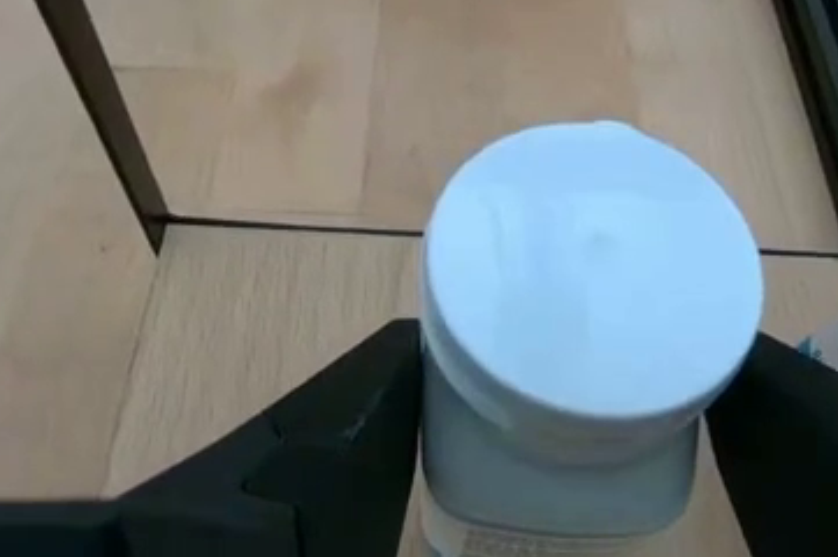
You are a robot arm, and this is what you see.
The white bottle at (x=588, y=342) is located 0.031 meters from the end effector's fingertips.
